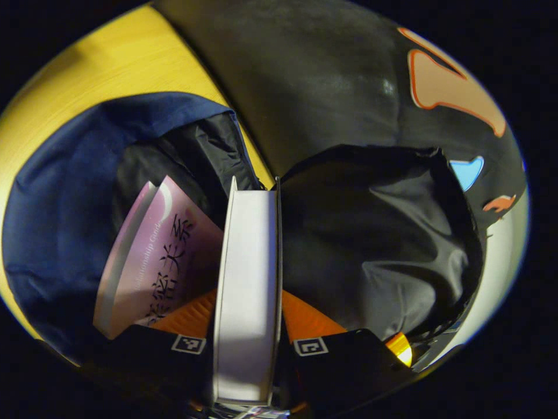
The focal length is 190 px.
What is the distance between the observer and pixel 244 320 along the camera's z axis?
8.3cm

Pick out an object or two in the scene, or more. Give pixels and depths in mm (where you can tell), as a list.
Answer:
- pink book (158, 262)
- white book (248, 291): 94 mm
- schoolbag (65, 192)

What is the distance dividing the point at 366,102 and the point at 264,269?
0.281 metres

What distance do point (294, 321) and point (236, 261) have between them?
0.054m

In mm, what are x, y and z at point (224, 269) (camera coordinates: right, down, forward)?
(-32, 41, 103)

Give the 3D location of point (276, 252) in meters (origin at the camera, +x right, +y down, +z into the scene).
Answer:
(-0.001, 0.030, 0.112)

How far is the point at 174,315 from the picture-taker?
0.259 ft

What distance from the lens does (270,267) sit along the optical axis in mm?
105

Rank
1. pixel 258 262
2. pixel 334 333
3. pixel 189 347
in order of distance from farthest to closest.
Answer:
pixel 258 262 > pixel 334 333 > pixel 189 347

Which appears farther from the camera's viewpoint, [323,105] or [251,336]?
[323,105]

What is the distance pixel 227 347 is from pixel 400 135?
37.8cm

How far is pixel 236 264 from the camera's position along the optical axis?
10.5cm

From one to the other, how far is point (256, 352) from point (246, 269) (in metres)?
0.057

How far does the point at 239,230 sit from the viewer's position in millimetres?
118

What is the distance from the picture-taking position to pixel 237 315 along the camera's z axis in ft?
0.276

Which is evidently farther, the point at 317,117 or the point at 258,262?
the point at 317,117

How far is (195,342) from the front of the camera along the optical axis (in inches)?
2.18

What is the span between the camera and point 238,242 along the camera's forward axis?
0.113 metres
